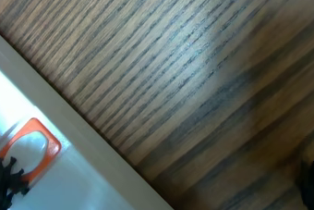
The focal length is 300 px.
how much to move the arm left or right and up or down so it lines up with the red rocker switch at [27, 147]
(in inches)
left: 1.8 inches, up: 0.1 inches
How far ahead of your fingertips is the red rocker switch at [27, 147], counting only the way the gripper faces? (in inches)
0.4 inches
